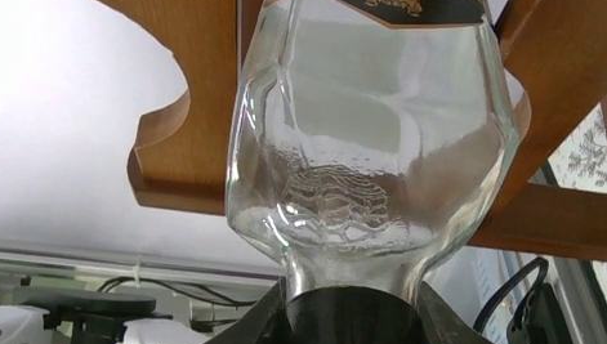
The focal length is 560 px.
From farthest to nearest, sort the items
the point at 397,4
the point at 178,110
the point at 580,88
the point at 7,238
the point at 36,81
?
1. the point at 7,238
2. the point at 36,81
3. the point at 178,110
4. the point at 580,88
5. the point at 397,4

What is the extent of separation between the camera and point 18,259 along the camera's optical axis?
0.72 m

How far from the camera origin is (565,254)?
0.24 m

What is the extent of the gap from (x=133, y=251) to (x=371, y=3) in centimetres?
66.2

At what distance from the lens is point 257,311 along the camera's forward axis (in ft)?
0.38

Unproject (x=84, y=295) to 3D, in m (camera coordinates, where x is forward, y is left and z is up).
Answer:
(0.455, 0.174, -0.100)

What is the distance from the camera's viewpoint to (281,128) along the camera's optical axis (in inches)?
4.60

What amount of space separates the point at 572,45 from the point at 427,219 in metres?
0.07

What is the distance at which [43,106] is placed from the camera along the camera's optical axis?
1.960 feet

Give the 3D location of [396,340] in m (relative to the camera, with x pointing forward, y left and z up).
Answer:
(0.100, -0.017, -0.031)

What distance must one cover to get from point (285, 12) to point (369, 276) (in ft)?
0.20

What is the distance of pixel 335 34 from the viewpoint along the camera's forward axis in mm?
121

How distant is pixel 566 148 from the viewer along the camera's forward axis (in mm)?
410

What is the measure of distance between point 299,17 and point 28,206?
2.149 feet

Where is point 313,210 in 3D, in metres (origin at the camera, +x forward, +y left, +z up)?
(0.112, -0.002, -0.008)

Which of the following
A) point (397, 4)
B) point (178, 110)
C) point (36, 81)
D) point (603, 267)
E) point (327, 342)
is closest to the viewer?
point (327, 342)

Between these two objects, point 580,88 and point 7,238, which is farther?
point 7,238

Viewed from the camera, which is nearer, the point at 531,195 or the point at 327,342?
the point at 327,342

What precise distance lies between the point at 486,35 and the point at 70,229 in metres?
0.67

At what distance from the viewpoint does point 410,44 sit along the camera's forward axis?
122 millimetres

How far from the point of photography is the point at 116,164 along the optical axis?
0.64m

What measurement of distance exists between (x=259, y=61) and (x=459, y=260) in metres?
0.53

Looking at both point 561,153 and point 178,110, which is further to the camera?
point 561,153
